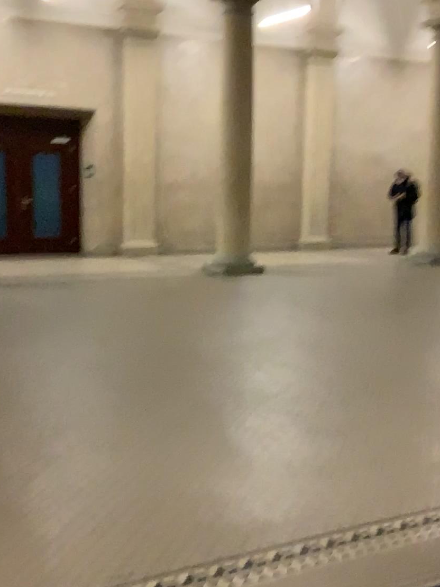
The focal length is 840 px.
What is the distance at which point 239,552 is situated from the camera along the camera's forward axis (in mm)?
3156

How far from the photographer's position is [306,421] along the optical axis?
4750 millimetres

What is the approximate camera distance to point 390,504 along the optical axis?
3.63 meters

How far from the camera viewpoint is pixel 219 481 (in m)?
3.88

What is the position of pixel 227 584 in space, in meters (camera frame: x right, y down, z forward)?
(0.03, 1.00, 2.91)

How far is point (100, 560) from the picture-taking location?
3.07 m

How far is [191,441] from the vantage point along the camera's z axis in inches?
174

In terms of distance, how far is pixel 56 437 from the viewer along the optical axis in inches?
174

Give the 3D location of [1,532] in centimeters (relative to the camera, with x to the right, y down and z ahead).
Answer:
(-85, 93, 329)

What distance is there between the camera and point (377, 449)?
14.1 ft

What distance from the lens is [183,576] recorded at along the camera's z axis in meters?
2.96
